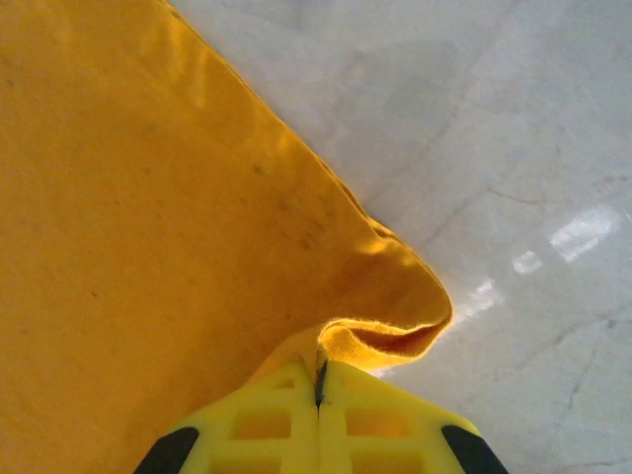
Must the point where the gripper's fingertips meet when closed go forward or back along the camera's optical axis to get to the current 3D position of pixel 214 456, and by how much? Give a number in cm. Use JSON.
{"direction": "back", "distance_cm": 3.7}

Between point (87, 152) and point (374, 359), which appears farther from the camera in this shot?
point (87, 152)

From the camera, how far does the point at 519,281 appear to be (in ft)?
0.479

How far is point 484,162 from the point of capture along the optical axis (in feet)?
0.438

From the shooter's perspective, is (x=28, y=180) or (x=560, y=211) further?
(x=28, y=180)

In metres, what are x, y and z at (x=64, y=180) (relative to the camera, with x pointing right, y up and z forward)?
(-0.110, 0.026, 0.171)

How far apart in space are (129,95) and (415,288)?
0.134 meters

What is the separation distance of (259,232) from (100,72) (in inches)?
3.46

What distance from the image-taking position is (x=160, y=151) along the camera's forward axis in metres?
0.156

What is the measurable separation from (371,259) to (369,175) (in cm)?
3.2

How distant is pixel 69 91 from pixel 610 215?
0.681ft

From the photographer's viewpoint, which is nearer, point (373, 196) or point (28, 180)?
point (373, 196)

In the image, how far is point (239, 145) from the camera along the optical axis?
0.479 ft

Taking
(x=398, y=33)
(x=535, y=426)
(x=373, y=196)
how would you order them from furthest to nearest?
(x=535, y=426), (x=373, y=196), (x=398, y=33)

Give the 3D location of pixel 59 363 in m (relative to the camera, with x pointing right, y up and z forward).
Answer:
(-0.139, -0.069, 0.212)

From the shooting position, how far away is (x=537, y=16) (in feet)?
0.379

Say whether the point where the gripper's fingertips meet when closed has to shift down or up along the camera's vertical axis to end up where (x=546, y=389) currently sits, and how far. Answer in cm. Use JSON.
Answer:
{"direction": "down", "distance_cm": 2.8}

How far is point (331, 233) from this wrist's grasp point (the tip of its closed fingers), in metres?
0.068

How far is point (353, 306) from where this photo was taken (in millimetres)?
158

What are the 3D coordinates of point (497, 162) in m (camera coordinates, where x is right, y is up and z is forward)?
(0.064, 0.026, 0.133)

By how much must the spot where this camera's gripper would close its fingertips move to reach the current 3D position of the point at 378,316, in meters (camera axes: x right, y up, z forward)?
(0.025, 0.004, 0.062)

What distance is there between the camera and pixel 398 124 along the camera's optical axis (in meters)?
0.135

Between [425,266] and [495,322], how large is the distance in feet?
0.123

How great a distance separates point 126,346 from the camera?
19.7 centimetres

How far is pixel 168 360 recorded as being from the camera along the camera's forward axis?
0.636 ft

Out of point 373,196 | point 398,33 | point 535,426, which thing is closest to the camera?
point 398,33

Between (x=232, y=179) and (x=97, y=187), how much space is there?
6.4 centimetres
